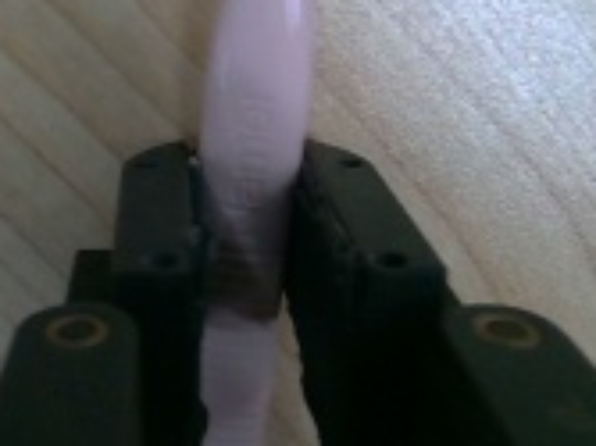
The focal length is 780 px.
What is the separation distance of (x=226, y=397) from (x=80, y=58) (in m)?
0.048

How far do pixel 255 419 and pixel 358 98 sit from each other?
4.4 cm

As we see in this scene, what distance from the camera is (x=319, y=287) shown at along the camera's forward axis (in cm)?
8.2

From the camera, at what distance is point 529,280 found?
0.386 ft

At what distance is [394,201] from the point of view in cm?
8.3

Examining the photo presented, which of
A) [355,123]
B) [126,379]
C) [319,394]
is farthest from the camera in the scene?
[355,123]

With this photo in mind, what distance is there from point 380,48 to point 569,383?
0.168 feet

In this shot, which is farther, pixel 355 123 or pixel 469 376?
pixel 355 123

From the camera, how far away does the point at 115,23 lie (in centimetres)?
9.8

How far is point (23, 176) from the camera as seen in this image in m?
0.103

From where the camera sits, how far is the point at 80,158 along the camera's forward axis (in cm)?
10.3

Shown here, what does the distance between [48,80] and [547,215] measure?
71mm

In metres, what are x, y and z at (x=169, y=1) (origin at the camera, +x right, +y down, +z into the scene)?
(-0.017, -0.029, 0.098)

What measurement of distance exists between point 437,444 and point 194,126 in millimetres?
44

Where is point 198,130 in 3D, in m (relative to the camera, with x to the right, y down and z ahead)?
(-0.012, -0.011, 0.093)

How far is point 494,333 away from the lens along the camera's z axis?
75 millimetres

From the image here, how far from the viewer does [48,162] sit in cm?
10.3

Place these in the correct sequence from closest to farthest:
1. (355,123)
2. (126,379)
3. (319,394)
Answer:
(126,379) < (319,394) < (355,123)

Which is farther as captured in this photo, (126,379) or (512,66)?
(512,66)

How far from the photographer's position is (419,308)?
7.6 centimetres

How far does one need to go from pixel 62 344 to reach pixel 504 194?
69 millimetres

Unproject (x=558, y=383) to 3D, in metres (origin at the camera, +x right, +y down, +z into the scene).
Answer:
(0.021, 0.013, 0.069)

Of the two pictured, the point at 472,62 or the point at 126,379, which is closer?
the point at 126,379
